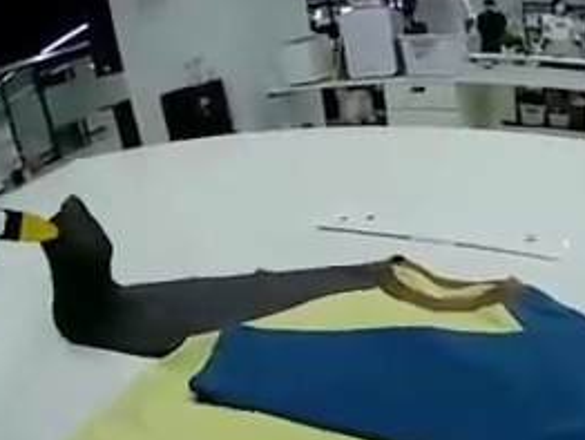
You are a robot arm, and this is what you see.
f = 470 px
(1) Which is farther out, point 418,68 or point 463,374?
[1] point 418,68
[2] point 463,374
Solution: 1
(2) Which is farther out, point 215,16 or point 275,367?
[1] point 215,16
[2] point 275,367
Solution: 1
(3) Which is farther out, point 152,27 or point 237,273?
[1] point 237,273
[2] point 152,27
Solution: 2
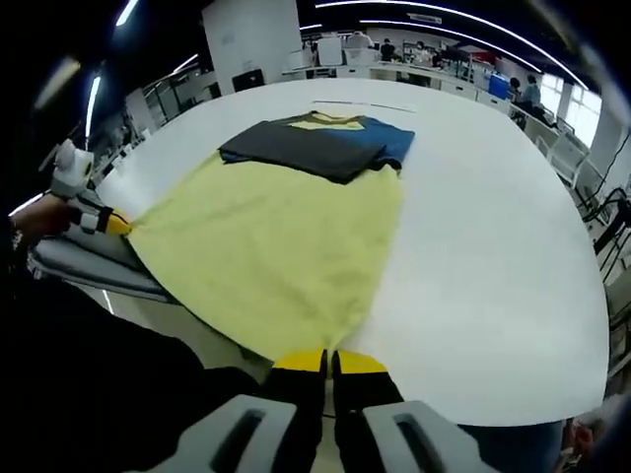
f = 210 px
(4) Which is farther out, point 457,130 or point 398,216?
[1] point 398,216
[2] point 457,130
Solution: 2
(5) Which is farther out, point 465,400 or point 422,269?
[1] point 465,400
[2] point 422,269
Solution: 2
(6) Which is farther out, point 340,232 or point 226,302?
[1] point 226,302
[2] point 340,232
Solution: 2
